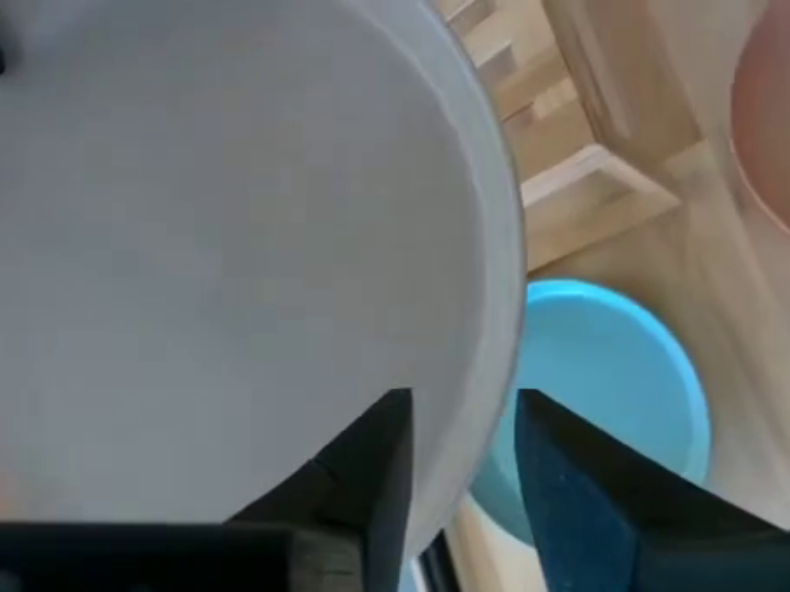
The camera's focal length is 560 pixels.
If you cut the picture in two and binned the half without the part of the off-white plate at x=195, y=219, which half, right or left, did you bin?
Answer: right
If the centre marker had to be moved to sit on the blue plate at x=603, y=358, should the marker go right or left?
Answer: right
